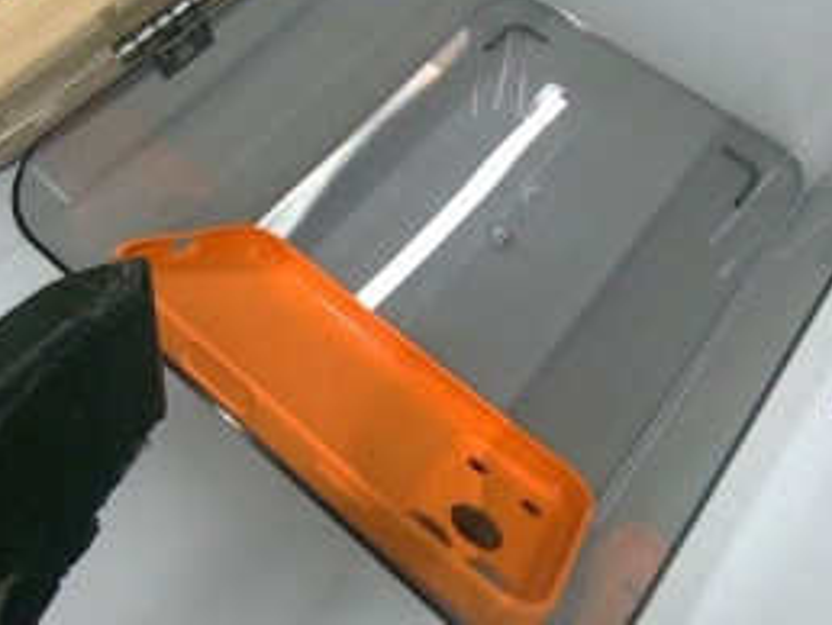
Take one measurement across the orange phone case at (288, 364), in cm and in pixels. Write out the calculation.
Actual size ≈ 15.5 cm
Endpoints: (134, 242), (563, 582)
Size in the image = sqrt((563 - 134)^2 + (582 - 242)^2) = 547 px
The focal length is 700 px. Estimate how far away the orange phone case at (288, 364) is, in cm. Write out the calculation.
Distance from the camera = focal length * actual size / size in the image = 700 * 15.5 / 547 = 19.8 cm
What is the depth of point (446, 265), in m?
0.268
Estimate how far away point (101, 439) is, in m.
0.072
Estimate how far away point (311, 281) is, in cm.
24.8
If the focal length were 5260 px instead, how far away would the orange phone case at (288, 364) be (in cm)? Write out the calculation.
Distance from the camera = focal length * actual size / size in the image = 5260 * 15.5 / 547 = 149.0 cm
